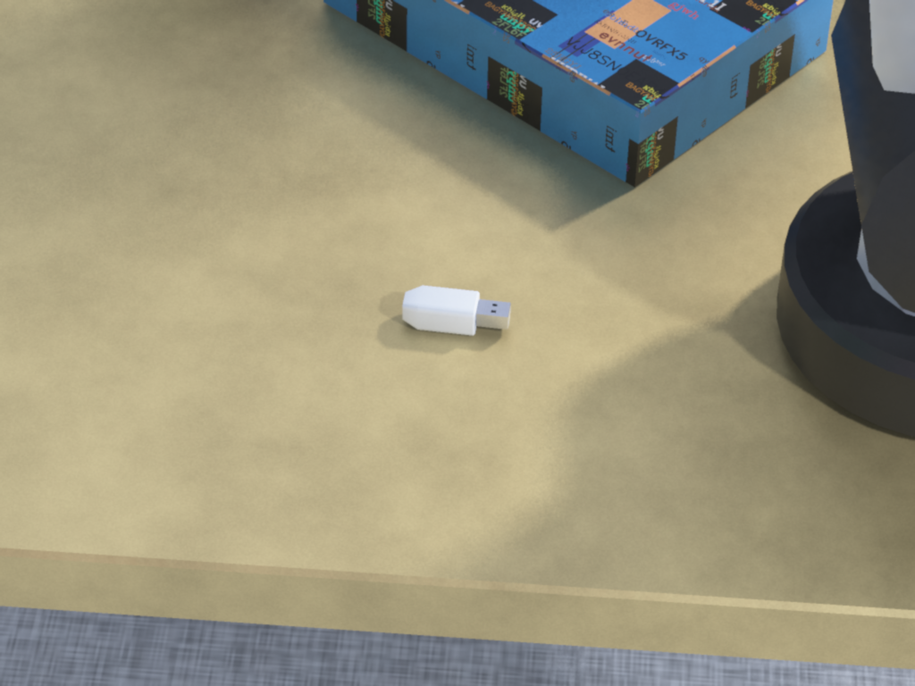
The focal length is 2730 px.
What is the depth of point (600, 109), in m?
1.057
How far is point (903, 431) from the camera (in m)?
0.966
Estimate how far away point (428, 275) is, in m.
1.029
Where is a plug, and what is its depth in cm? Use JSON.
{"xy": [453, 311], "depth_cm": 99.7}
